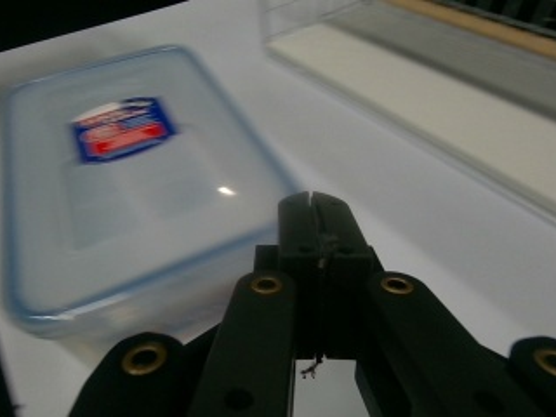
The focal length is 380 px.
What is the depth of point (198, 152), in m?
0.198
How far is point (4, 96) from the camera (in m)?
0.365
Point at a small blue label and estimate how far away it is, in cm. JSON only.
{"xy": [125, 125], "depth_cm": 21.0}
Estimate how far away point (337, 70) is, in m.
0.346
